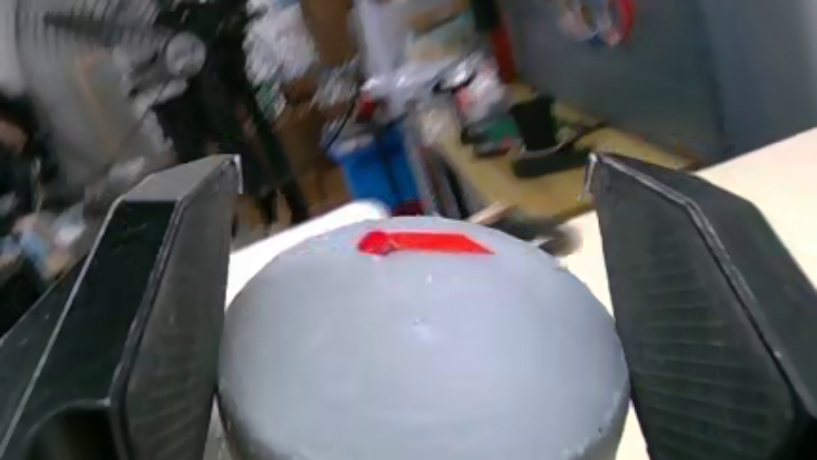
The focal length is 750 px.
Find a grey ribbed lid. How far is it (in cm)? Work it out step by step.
Location: (422, 405)
Endpoints: (221, 392), (627, 392)
Span in pixels = 627 - 221 = 406 px
Physical span ≈ 4.5 cm
Distance from the camera = focal length * physical span / span in pixels = 750 * 4.5 / 406 = 8.3 cm
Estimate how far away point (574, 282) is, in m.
0.100
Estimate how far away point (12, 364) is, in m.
0.062
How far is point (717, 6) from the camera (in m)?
0.944
